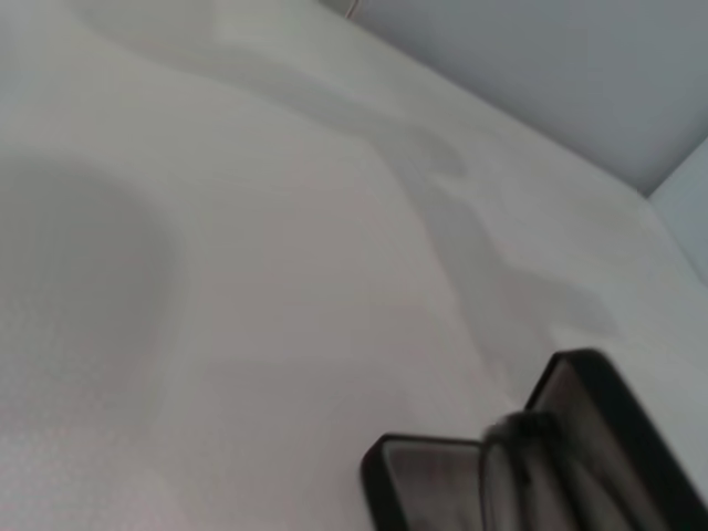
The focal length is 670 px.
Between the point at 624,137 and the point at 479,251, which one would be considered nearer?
the point at 479,251

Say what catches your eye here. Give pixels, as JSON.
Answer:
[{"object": "case", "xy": [426, 479]}]

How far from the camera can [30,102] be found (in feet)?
1.03

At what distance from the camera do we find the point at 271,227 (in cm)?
35.1

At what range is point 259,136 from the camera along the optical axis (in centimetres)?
41.2

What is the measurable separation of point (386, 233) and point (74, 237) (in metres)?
0.20

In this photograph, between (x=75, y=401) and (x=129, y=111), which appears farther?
(x=129, y=111)

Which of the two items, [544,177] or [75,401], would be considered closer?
[75,401]

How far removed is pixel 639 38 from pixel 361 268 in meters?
0.47

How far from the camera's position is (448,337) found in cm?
37.1

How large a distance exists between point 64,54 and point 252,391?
8.36 inches

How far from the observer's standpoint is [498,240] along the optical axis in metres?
0.50

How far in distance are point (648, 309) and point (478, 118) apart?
24.4 cm

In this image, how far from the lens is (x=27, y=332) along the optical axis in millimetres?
229

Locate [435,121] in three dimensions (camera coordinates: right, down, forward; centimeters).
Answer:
(6.6, -13.0, 59.8)

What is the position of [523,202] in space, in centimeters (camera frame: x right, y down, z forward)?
(13.9, -5.5, 57.7)

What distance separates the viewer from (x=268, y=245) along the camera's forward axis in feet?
1.11

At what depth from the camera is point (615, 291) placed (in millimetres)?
564
